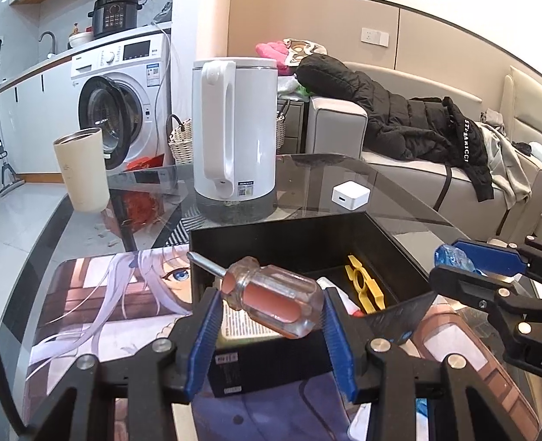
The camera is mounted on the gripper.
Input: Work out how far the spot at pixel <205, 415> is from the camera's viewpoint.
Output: approximately 5.9 inches
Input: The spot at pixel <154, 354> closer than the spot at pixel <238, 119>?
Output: yes
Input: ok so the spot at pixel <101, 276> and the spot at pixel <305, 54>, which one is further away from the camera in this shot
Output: the spot at pixel <305, 54>
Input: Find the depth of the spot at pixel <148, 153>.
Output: approximately 46.3 inches
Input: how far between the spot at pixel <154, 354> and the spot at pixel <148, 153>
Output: approximately 51.0 inches
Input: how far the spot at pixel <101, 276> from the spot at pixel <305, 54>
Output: approximately 54.1 inches
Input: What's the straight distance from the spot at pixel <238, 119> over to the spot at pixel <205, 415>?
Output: approximately 13.9 inches
